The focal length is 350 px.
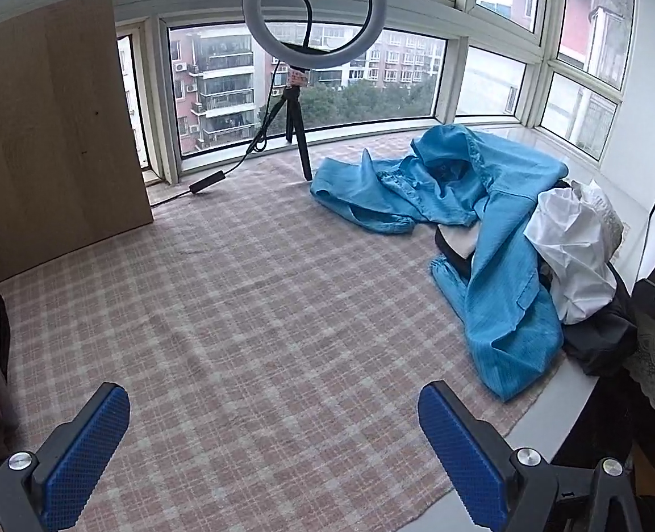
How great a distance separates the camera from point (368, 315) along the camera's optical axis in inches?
16.97

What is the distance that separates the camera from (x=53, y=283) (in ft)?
1.314

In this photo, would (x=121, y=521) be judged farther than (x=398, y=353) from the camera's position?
No

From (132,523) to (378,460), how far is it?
9.36 inches

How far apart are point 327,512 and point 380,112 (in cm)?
95.8

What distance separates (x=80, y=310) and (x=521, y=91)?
180.0cm

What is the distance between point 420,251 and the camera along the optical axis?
54.1cm

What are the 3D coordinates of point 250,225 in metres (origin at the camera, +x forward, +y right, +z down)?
(0.544, -0.121, -0.065)

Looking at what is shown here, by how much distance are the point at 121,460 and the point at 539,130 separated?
1878mm

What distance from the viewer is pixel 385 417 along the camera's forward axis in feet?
1.086

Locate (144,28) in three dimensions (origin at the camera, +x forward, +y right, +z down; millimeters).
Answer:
(421, -284, -404)

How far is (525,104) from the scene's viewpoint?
1.337 meters

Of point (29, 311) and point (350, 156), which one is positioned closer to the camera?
point (29, 311)

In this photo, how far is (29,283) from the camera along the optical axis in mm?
392

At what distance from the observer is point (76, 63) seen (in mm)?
342

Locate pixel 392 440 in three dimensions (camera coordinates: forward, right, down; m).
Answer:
(0.312, 0.070, 0.171)

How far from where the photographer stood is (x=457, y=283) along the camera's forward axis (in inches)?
19.07

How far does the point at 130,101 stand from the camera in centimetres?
52.1

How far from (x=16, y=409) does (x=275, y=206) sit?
0.502 m

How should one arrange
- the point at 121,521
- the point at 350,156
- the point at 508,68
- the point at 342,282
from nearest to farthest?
the point at 121,521 < the point at 342,282 < the point at 350,156 < the point at 508,68

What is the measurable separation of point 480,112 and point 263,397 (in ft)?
4.451

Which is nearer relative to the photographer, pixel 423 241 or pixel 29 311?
pixel 29 311

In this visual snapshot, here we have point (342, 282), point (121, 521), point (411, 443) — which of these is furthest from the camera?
point (342, 282)
